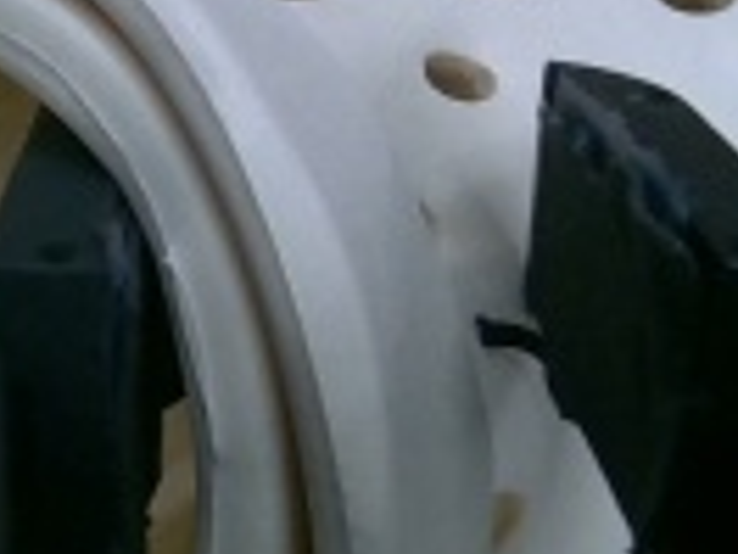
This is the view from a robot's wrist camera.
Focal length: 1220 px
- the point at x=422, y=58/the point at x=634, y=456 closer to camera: point at x=634, y=456
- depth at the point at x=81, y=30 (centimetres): 9
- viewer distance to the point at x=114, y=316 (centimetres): 8
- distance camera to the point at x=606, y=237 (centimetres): 9
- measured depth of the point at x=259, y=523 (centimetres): 9
